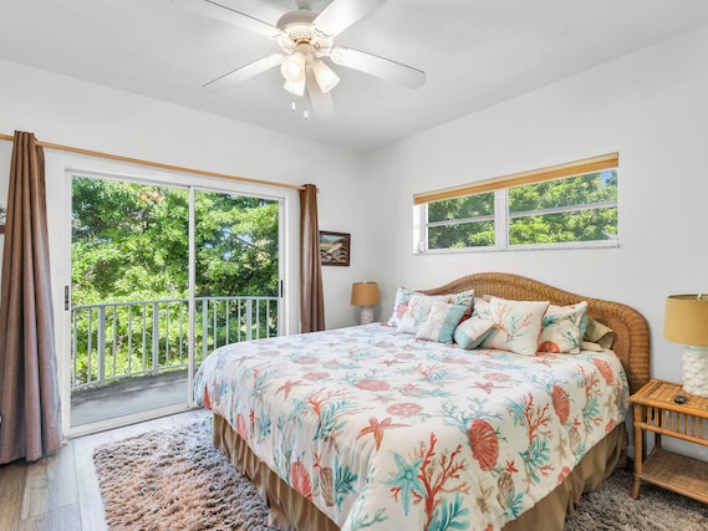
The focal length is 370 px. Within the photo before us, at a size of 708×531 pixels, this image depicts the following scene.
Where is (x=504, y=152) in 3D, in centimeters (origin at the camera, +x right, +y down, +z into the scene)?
(125, -94, 305)

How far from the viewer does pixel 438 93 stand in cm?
292

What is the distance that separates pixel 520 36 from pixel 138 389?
4.47 metres

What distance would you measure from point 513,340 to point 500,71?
6.06ft

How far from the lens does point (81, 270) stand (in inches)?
143

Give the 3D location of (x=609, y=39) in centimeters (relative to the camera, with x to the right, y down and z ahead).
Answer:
(154, -136, 220)

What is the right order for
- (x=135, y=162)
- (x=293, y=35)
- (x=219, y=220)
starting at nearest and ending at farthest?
(x=293, y=35)
(x=135, y=162)
(x=219, y=220)

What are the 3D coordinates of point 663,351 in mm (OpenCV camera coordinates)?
(1892, 523, 2212)

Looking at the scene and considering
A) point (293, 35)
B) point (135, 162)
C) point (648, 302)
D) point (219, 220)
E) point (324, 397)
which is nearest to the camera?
point (324, 397)

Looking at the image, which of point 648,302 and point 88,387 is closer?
point 648,302

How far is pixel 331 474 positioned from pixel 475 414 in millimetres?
573

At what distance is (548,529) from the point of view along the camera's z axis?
151cm

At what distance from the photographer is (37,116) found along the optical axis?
8.65 ft

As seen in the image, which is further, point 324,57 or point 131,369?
point 131,369

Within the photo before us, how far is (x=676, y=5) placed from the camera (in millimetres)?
1908

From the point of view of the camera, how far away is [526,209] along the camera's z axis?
118 inches

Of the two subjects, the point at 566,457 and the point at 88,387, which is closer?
the point at 566,457

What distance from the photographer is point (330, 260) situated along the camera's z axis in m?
4.10

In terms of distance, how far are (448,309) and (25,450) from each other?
2.91 meters

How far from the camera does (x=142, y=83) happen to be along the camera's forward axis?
2.82 metres

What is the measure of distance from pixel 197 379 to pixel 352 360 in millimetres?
1215

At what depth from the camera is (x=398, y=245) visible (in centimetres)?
401

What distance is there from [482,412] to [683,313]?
1325 mm
